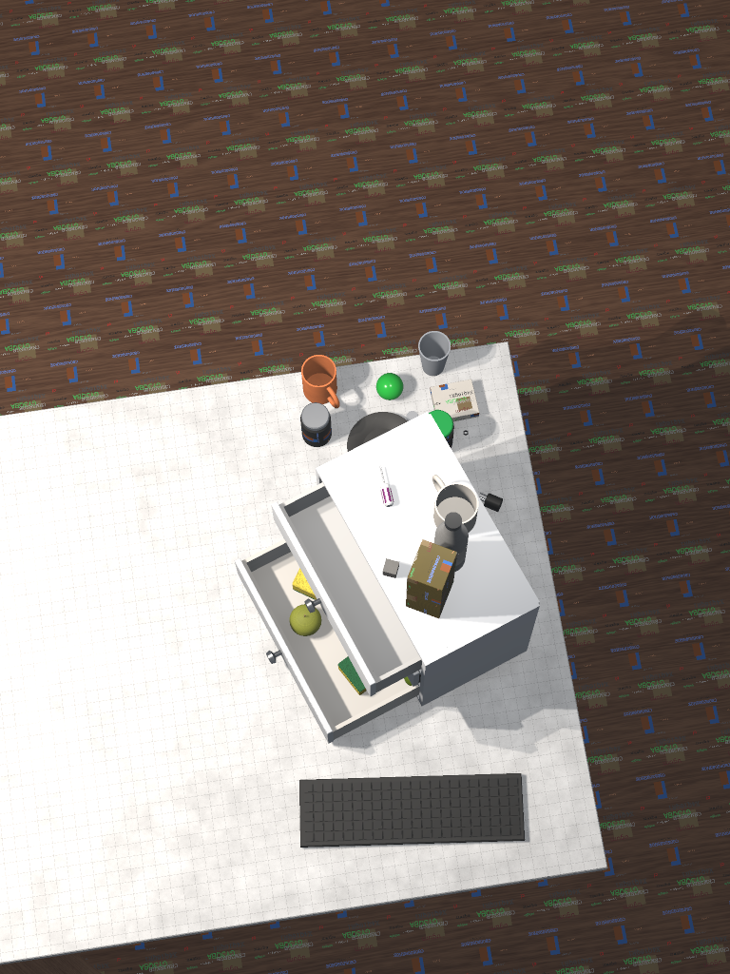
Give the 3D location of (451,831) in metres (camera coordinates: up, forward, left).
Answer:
(-0.666, 3.941, -0.166)

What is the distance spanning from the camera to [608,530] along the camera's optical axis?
4.93 metres

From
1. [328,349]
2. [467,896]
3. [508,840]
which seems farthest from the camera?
[328,349]

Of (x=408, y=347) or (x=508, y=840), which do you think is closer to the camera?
(x=508, y=840)

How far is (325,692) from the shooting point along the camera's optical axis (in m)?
4.03

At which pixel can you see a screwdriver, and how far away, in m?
(386, 493), 3.783 m

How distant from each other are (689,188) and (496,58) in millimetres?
615

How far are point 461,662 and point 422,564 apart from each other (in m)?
0.35

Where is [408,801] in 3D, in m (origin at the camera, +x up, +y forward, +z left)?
(-0.610, 3.957, -0.084)

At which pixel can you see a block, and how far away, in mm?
(391, 568), 3731 mm

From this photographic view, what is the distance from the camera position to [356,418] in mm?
4222

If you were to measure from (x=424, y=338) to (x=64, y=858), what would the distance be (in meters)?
1.26

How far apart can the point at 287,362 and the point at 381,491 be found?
1.33 metres

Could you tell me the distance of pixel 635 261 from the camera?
5.15m

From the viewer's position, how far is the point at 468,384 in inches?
165.95

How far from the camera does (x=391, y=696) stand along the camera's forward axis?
12.941 feet

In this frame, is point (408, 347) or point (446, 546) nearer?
point (446, 546)

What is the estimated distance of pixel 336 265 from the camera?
16.890ft

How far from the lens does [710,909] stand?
464.3cm
